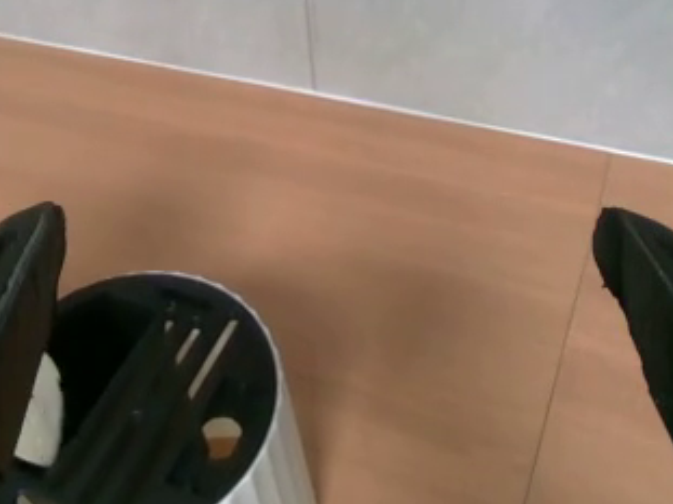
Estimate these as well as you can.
- Looking at this photo, is pixel (474, 500) or pixel (529, 299) farther from where the picture was taken?
- Pixel (529, 299) is further away.
- What is the depth value of pixel (531, 295)?
- Roughly 24.3 in.
- What's the distance to pixel (518, 174) from the camera position?
- The depth is 27.3 in.
- In this picture, how far from the camera is pixel (254, 241)?
- 27.0 in or so.
- Let me know the depth of pixel (377, 200).
- I'd say 27.6 in.
